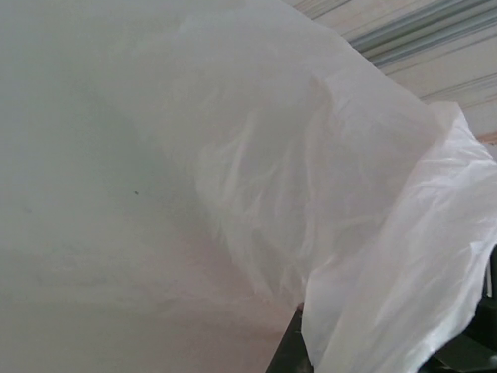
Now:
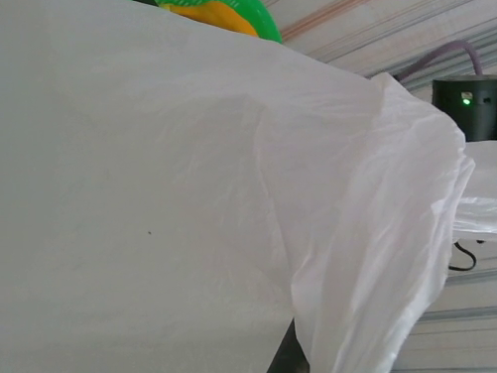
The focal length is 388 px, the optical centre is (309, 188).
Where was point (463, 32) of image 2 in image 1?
out of view
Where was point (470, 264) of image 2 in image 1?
hidden
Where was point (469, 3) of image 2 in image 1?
out of view
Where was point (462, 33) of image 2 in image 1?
out of view
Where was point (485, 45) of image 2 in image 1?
out of view
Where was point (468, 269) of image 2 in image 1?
hidden
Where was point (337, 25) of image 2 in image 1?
out of view
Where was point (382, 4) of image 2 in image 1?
out of view
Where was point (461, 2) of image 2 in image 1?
out of view
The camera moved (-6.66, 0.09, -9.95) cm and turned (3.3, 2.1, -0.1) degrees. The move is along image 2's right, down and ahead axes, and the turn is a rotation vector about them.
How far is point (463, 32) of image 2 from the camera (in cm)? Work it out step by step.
Match in image 1: out of view, so can't triangulate
Estimated depth ≈ 80.5 cm
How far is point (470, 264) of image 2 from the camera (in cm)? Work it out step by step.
Match in image 1: hidden, so can't triangulate
Estimated depth ≈ 81.1 cm
